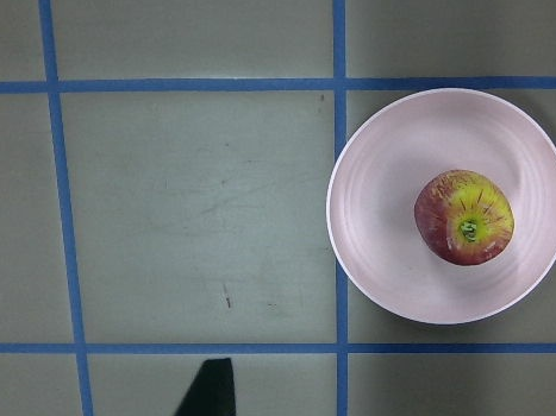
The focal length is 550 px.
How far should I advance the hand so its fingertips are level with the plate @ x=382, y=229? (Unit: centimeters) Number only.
31.6

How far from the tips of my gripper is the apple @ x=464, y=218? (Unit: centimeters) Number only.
25.4

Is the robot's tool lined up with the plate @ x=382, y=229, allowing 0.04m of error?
yes

